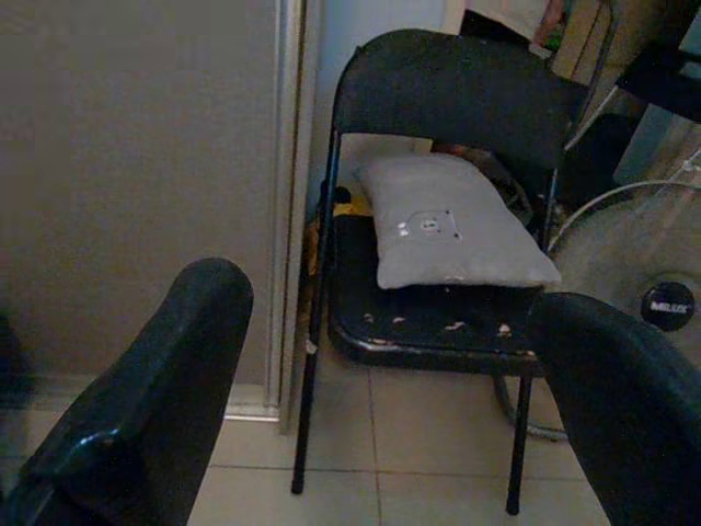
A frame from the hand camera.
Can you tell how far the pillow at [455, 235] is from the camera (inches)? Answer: around 26.6 inches
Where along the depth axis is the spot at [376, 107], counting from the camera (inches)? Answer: around 28.5 inches
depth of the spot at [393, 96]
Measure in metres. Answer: around 0.723 metres
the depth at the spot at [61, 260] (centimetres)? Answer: around 66.9 centimetres
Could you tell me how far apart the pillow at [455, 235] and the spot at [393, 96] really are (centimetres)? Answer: around 24.8 centimetres
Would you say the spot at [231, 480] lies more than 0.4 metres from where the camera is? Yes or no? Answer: yes
